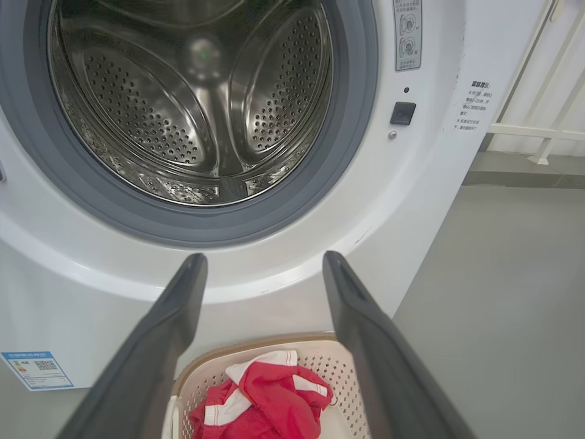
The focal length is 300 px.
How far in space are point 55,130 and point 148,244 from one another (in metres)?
0.15

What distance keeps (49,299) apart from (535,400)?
2.665 feet

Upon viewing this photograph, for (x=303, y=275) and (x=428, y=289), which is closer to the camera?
(x=303, y=275)

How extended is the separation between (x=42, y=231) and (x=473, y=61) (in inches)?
17.96

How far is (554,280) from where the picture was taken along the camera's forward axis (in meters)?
0.86

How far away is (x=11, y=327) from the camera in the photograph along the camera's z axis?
0.35 m

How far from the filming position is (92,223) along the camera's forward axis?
300 millimetres

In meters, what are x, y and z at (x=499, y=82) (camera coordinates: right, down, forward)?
(0.197, -0.131, 0.294)

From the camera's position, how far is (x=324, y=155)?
0.33 m

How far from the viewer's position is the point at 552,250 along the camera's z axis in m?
0.97

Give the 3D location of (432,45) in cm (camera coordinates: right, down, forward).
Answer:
(12.6, -15.7, 27.3)

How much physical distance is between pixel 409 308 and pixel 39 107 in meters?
0.75

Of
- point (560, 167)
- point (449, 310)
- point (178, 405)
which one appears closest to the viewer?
point (178, 405)

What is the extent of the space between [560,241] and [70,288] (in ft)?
4.28

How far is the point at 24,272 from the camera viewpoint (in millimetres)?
297

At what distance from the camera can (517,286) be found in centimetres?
82.8

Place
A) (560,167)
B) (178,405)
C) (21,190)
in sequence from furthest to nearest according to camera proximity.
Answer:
(560,167) > (178,405) > (21,190)

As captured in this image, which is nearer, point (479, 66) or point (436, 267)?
point (479, 66)

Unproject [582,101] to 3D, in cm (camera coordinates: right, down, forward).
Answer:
(114.9, -46.8, 122.1)

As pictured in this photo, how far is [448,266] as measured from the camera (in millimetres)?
861

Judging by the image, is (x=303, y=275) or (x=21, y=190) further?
(x=303, y=275)

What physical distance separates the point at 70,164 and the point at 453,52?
1.211ft

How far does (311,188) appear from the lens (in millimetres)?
341
